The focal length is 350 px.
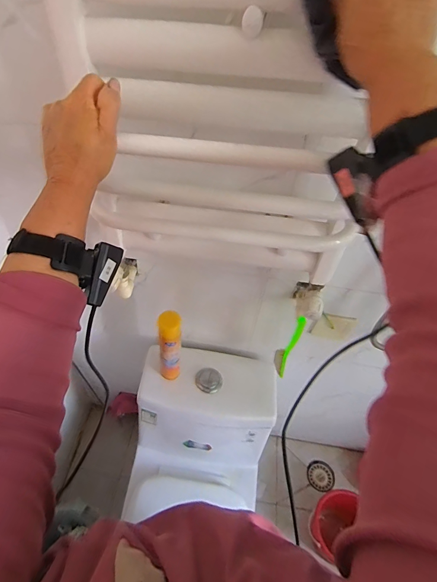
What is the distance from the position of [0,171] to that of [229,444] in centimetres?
83.7

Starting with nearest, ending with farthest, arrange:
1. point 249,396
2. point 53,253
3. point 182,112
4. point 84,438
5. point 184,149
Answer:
point 53,253 → point 184,149 → point 182,112 → point 249,396 → point 84,438

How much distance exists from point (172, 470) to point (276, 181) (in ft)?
2.780

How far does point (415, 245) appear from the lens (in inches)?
9.76

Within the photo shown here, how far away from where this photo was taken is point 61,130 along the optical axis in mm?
329

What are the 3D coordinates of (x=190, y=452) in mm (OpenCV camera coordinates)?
(-81, 446, 997)

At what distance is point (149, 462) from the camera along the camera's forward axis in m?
1.019

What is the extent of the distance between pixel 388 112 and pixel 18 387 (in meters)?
0.360

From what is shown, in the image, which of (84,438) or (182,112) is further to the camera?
(84,438)

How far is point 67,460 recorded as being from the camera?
1331 mm

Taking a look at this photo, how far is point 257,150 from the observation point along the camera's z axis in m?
0.361

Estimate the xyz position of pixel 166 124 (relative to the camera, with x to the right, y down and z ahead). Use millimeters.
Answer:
(-73, -232, 477)

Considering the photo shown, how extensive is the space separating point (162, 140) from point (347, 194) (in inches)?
7.53

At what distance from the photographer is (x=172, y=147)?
36.3 cm

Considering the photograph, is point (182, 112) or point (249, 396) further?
point (249, 396)

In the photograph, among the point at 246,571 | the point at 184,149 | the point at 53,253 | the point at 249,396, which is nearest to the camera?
the point at 246,571

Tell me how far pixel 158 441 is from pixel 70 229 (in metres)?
0.823

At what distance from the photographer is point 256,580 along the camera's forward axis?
22.1 cm

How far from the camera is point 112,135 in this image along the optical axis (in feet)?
1.124

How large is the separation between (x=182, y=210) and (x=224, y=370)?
20.65 inches

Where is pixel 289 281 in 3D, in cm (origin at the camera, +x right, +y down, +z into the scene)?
(15.5, -2.3, 78.3)

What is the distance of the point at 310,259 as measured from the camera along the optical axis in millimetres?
638

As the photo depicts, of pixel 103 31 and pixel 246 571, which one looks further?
pixel 103 31
